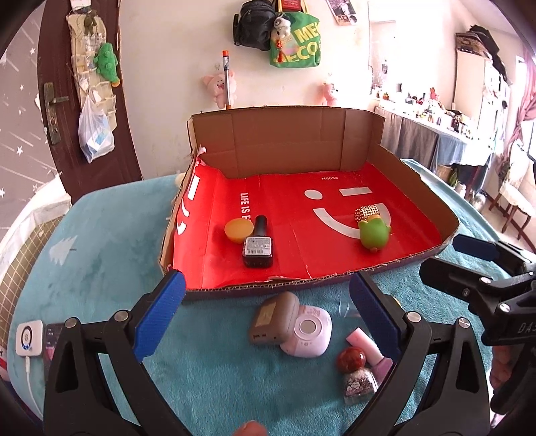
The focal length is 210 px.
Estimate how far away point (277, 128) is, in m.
0.351
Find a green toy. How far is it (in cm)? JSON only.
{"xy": [375, 232], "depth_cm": 23.5}
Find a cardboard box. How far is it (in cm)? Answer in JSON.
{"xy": [276, 140], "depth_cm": 36.4}
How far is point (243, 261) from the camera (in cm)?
23.1
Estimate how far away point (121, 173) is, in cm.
103.9
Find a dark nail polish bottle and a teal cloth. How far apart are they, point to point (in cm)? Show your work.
Dark nail polish bottle: at (257, 252), depth ≈ 22.7 cm
Teal cloth: at (218, 382), depth ≈ 13.4 cm
Gap across the image ≈ 11.0 cm
Depth gap = 22.7 - 13.4 = 9.3 cm
Total distance = √(gap across the image² + depth gap²) = √(11.0² + 9.3²) = 14.4 cm
